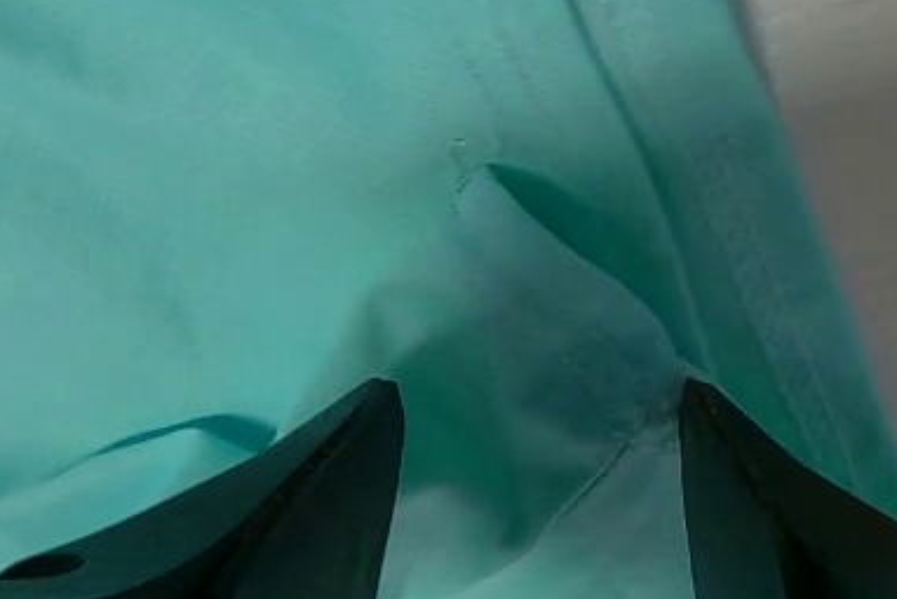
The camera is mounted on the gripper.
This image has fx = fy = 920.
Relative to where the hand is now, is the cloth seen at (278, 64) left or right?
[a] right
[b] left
b
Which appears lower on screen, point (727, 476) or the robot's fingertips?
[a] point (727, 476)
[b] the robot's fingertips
a
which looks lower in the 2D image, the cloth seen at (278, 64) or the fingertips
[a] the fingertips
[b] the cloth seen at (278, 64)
a
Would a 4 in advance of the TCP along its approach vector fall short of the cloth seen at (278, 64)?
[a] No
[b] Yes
a
